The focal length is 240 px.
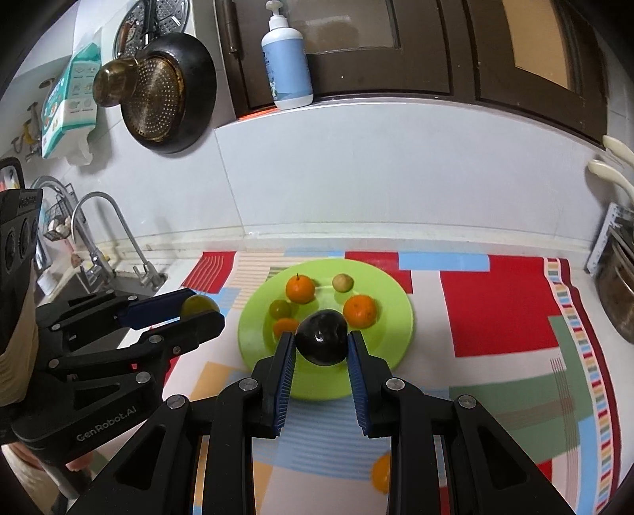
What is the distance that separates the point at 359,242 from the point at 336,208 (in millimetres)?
65

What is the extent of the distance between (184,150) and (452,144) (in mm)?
421

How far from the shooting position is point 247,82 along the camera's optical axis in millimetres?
303

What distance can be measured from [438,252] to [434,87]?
263 mm

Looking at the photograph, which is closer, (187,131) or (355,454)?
(355,454)

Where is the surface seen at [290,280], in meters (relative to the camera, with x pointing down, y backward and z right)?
(0.010, -0.326, -0.041)

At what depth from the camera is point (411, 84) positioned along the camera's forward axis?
0.264 m

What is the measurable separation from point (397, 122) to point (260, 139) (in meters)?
0.194

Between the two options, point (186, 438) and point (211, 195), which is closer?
point (186, 438)

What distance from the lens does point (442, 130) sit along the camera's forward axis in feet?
0.824

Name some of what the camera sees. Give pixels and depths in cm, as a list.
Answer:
- dark plum [323, 342]: 10.8 cm
- lime green plate [392, 340]: 25.5 cm
- orange fruit [381, 472]: 14.5 cm
- tap [146, 267]: 42.0 cm
- strainer [170, 94]: 23.1 cm
- soap bottle [287, 67]: 23.9 cm

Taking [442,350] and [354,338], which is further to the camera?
[442,350]

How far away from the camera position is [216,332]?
0.448 ft

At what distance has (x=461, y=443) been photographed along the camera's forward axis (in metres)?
0.047

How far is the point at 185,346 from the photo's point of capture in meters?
0.109

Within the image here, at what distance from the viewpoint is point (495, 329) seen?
25.0 cm

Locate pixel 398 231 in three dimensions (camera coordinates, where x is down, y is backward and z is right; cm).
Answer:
(-6.5, -36.4, 12.1)

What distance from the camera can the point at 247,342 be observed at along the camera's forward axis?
0.278 metres
